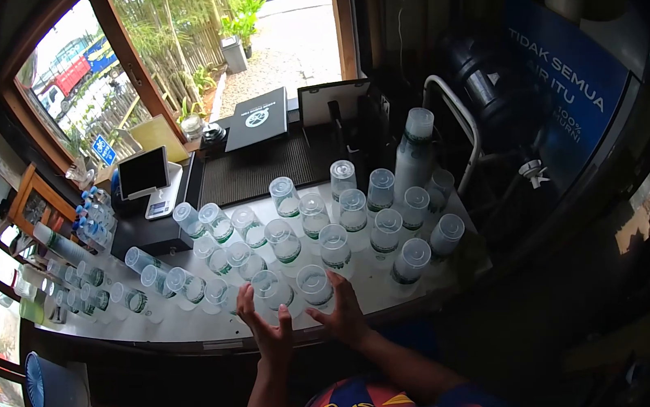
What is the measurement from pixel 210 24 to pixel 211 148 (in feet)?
13.162

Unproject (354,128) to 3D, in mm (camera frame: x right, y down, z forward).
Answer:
(98, -247, 805)

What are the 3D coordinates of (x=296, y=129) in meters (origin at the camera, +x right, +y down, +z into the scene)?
(-0.103, -0.275, 0.902)

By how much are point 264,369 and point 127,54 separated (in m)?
1.014

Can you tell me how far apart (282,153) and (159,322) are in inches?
27.46

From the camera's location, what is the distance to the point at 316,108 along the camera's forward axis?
73.4cm

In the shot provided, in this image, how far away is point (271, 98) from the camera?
96.6 cm

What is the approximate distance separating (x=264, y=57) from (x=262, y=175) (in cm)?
423.0

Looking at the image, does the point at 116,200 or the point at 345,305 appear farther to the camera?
the point at 116,200

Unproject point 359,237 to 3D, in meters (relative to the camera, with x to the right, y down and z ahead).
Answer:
(0.089, 0.087, 0.640)

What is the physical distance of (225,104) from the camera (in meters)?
3.198

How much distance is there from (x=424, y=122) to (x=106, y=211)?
104.9cm

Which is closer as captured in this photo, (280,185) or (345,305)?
(345,305)

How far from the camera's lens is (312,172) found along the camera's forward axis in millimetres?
865

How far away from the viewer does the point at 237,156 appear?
2.867 feet

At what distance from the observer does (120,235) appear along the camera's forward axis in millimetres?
678

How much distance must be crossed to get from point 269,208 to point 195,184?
1.130ft

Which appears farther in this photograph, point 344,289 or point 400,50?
point 400,50

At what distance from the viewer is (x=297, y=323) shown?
1.813ft

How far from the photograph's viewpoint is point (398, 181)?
0.618 metres

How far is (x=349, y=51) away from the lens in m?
0.749
